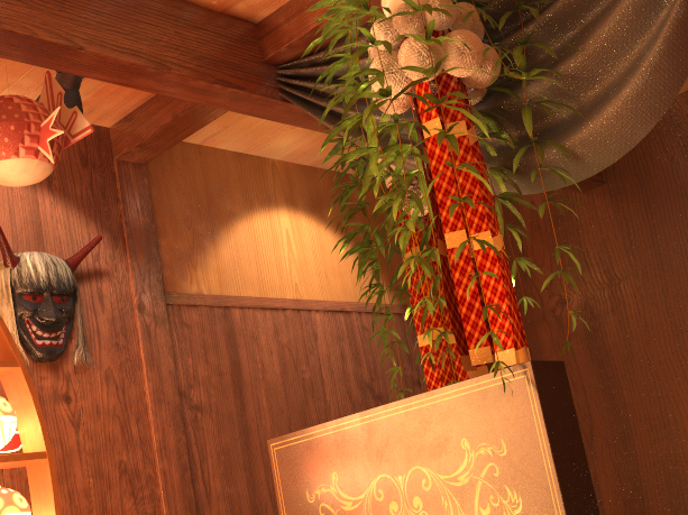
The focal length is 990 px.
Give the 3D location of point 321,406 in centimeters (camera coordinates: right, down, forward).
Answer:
(-9, 59, 392)

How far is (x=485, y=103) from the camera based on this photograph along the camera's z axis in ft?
8.26

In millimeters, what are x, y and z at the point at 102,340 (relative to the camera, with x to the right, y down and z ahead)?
(-784, 273, 3337)

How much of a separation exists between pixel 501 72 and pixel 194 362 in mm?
1653

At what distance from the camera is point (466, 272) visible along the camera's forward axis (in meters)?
2.28

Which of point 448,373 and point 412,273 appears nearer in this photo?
point 412,273

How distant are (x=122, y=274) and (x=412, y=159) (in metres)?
1.28

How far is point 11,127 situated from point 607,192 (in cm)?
292

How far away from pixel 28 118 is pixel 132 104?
123 cm

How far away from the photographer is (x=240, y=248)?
3.89m

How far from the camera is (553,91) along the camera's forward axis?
7.86 ft

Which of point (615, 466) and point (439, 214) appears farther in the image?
point (615, 466)

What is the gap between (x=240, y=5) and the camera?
3.00 metres

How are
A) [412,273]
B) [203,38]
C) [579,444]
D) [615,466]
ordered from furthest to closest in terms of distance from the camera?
[615,466] > [203,38] > [412,273] > [579,444]

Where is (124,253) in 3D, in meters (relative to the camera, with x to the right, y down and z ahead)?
(-0.75, -0.01, 3.51)

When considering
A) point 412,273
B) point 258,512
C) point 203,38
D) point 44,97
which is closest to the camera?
point 412,273

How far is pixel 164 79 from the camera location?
2.82 meters

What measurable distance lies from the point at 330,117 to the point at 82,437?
126 cm

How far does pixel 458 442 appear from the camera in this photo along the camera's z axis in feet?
7.13

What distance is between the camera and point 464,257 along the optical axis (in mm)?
2288

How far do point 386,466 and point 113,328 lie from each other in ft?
4.62

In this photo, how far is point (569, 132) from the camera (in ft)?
7.67

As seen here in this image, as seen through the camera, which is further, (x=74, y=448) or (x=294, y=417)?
(x=294, y=417)
